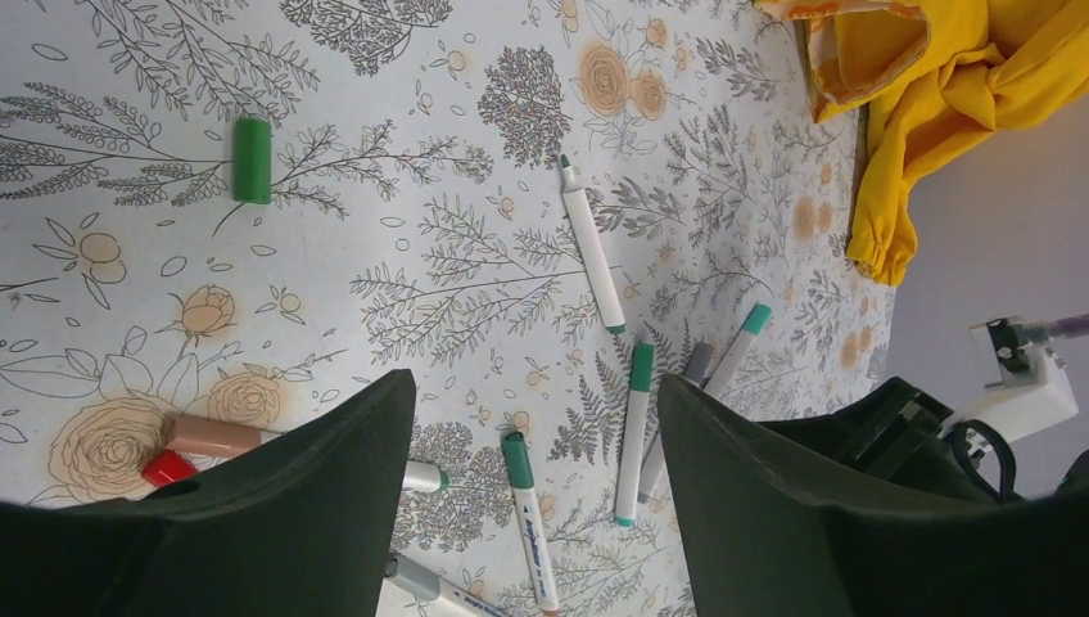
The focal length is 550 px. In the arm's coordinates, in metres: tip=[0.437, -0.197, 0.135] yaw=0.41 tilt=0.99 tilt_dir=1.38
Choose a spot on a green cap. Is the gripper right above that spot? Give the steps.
Green cap: pixel (645, 350)
Where the gripper would land: (357, 331)
Gap right in the image ≈ 0.187 m
Gap up in the image ≈ -0.029 m
Image right, in the arm's axes = (cos(yaw), sin(yaw)) = (cos(0.41), sin(0.41)) = (0.917, 0.399)
Image up, in the arm's axes = (-sin(yaw), cos(yaw)) = (-0.399, 0.917)
Move = gap right · image right + gap up · image up = 0.187 · (0.917, 0.399) + (-0.029) · (-0.399, 0.917) = (0.183, 0.048) m
Target = tip + move = (0.437, -0.197) + (0.183, 0.048) = (0.620, -0.149) m
Distance to move = √(0.183² + 0.048²) = 0.189 m
Lined up (within 0.02 m)? 0.189 ≥ 0.02, so no
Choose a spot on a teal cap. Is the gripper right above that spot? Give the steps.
Teal cap: pixel (758, 318)
Where the gripper would land: (357, 331)
Gap right in the image ≈ 0.322 m
Gap up in the image ≈ -0.019 m (measured in the arm's xy plane; from this camera angle, the point appears above the landing spot)
Image right, in the arm's axes = (cos(yaw), sin(yaw)) = (cos(0.41), sin(0.41)) = (0.917, 0.399)
Image up, in the arm's axes = (-sin(yaw), cos(yaw)) = (-0.399, 0.917)
Move = gap right · image right + gap up · image up = 0.322 · (0.917, 0.399) + (-0.019) · (-0.399, 0.917) = (0.303, 0.111) m
Target = tip + move = (0.437, -0.197) + (0.303, 0.111) = (0.740, -0.086) m
Distance to move = √(0.303² + 0.111²) = 0.323 m
Lined up (within 0.02 m)? 0.323 ≥ 0.02, so no
